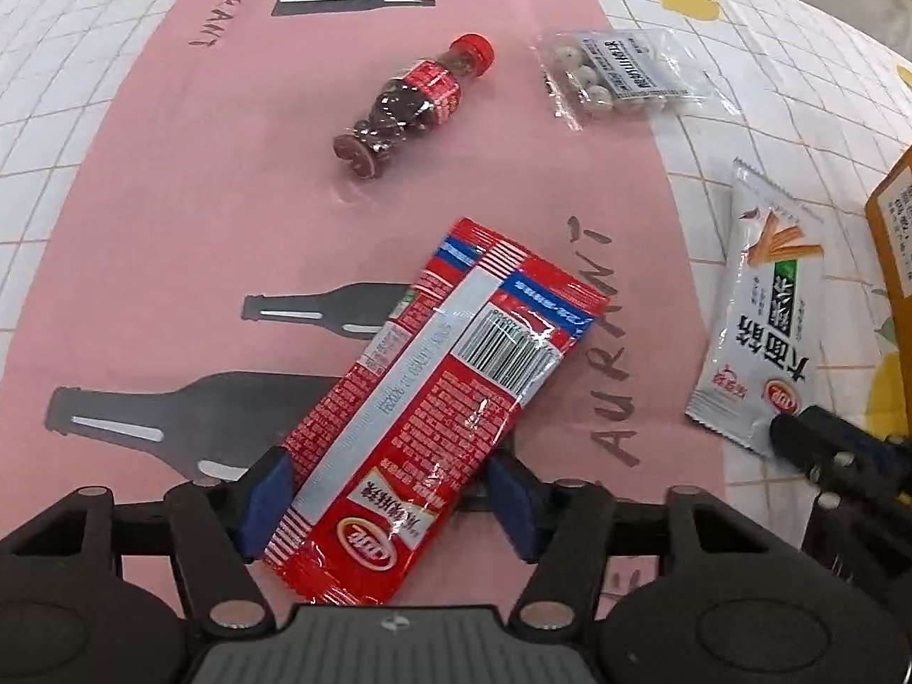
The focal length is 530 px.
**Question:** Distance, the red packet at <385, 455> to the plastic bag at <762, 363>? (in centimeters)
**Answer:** About 15.7cm

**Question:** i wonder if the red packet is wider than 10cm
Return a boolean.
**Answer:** False

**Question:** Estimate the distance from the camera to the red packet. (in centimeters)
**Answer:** About 14.9cm

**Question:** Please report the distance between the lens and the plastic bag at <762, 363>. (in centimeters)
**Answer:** About 17.6cm

